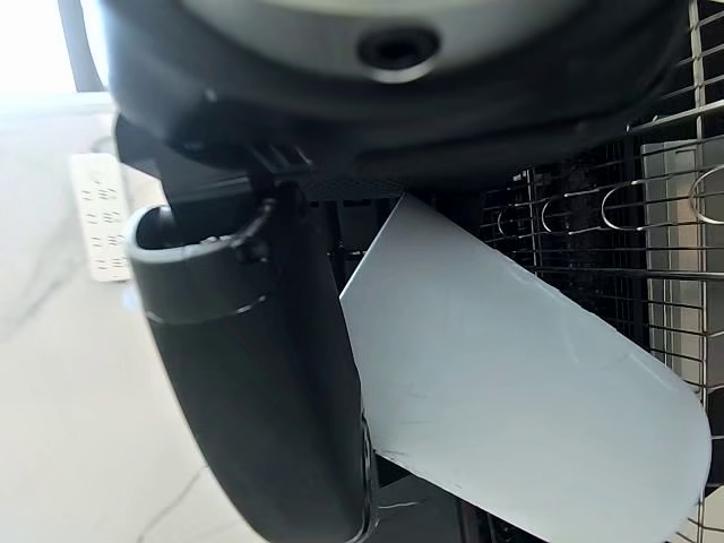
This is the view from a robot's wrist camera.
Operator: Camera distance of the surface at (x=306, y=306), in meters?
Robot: roughly 0.063 meters
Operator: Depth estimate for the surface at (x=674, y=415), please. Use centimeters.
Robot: roughly 11.0 centimeters
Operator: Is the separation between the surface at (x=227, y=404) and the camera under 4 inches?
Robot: yes
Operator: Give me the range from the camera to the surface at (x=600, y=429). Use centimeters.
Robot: roughly 10.7 centimeters
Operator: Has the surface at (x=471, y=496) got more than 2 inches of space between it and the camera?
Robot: yes
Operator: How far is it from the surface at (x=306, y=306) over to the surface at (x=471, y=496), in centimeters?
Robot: roughly 8.2 centimeters
